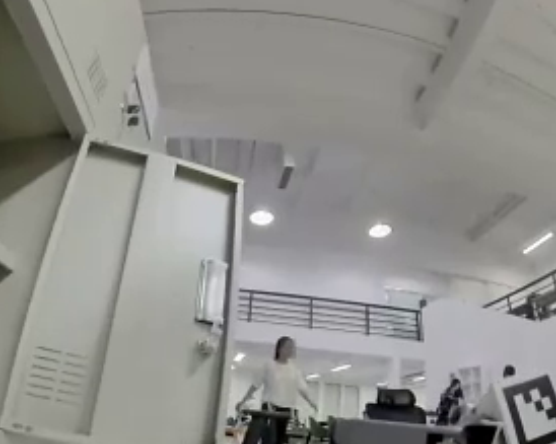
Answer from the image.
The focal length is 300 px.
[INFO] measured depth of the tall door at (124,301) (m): 0.33
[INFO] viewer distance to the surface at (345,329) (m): 7.44
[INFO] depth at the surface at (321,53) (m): 1.97
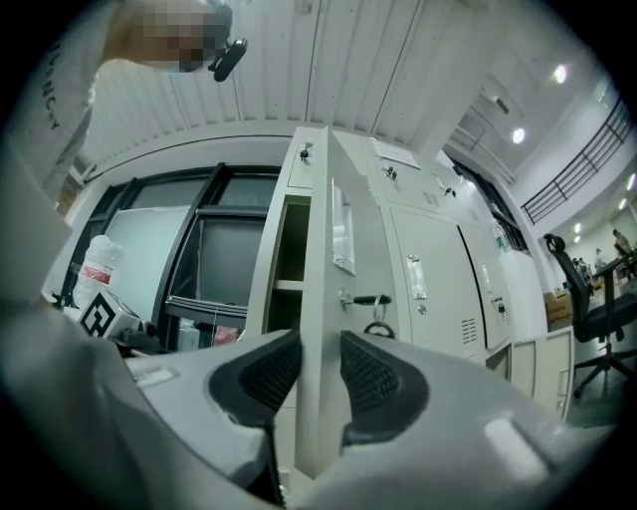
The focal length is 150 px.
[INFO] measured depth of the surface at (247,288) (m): 1.11
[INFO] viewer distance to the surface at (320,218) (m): 0.13
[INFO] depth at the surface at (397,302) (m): 0.29
